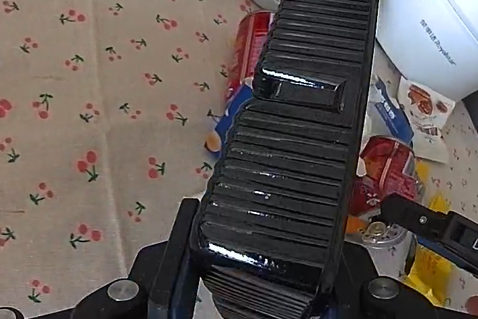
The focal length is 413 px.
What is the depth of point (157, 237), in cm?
23.1
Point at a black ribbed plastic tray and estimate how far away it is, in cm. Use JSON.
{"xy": [295, 150], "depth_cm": 9.2}
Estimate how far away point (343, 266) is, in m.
0.089
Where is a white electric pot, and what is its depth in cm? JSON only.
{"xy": [463, 9], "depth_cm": 40.8}
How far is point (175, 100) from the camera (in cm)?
28.5
